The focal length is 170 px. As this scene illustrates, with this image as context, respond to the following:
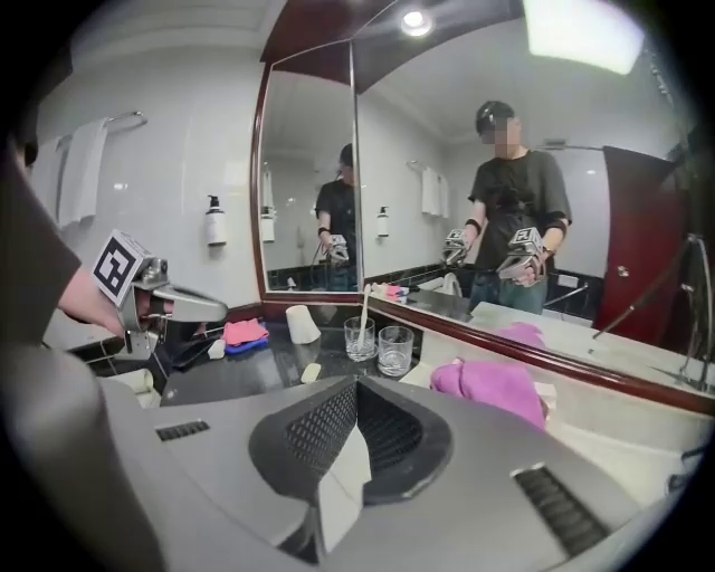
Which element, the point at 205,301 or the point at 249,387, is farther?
the point at 249,387

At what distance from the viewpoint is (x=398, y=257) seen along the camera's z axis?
1.09 metres

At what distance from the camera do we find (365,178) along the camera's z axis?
0.81 m

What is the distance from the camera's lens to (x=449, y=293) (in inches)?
47.31

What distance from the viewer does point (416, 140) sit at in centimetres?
102.0

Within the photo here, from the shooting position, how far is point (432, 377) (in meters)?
0.26

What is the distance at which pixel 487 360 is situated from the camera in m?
0.25

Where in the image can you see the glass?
[396,350]

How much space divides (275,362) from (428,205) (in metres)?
1.35

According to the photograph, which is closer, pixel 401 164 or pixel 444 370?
pixel 444 370

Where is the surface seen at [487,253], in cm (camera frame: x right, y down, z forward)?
(62.5, -18.1, 70.1)

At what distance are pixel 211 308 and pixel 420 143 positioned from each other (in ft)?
5.37

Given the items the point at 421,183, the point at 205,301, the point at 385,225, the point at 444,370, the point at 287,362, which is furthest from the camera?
the point at 421,183

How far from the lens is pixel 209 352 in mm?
380

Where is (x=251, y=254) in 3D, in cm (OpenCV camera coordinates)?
(-39.7, -13.1, 54.7)

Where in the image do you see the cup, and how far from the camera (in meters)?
[359, 336], 0.398 meters

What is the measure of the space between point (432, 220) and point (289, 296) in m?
1.29

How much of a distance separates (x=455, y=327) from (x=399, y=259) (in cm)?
85.3

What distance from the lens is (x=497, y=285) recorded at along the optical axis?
691 millimetres
